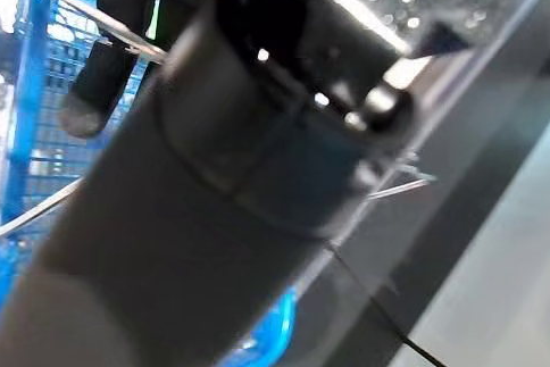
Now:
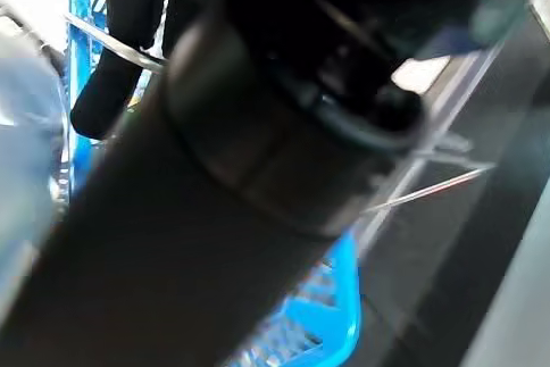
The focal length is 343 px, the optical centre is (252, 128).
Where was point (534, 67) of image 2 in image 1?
[541, 44]
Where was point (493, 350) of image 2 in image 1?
[452, 304]
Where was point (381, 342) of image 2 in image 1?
[357, 301]
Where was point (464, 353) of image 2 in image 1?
[426, 306]
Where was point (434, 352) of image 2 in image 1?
[401, 306]
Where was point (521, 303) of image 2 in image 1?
[482, 267]
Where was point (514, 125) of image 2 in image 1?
[509, 106]
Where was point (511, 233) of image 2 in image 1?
[486, 206]
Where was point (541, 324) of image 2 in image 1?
[496, 287]
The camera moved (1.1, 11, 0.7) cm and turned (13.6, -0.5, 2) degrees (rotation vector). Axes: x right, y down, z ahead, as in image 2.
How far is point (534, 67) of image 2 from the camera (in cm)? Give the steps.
Same point in image 1: (541, 44)
Lens distortion: small
With the camera's turn undone = (541, 44) rotated by (-13.6, 0.5, -2) degrees = (535, 117)
Parallax in y = 117 - 67 = 50 px
Pixels from centre = 117 - 128 = -11 px
Depth = (focal length * move down - pixels from centre * move ahead) / parallax = (343 * 11 - (-11) * 0.7) / 50 = (3773 - (-7.7)) / 50 = 3780.7 / 50 = 75.6 cm
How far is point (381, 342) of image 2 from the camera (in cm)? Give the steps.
Same point in image 1: (357, 301)
Lens distortion: small
With the camera's turn undone = (357, 301) rotated by (-13.6, 0.5, -2) degrees = (387, 415)
Parallax in y = 415 - 342 = 73 px
Pixels from centre = 415 - 128 = 287 px
Depth = (focal length * move down - pixels from centre * move ahead) / parallax = (343 * 11 - 287 * 0.7) / 73 = (3773 - 200.9) / 73 = 3572.1 / 73 = 48.9 cm
